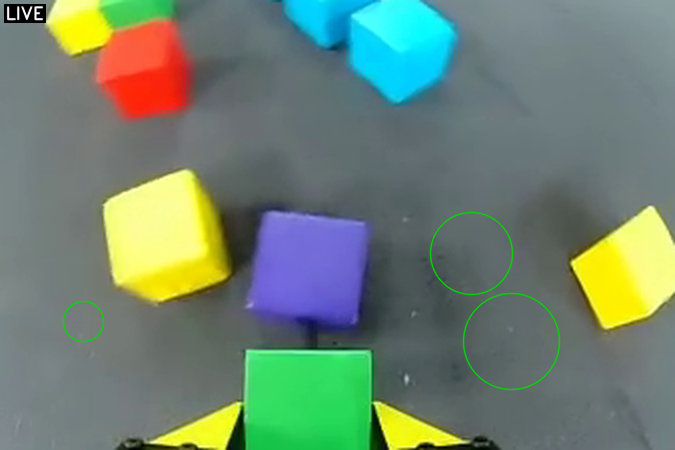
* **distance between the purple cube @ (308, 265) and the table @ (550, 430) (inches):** 4
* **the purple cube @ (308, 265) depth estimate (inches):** 5
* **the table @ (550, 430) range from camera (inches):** 5
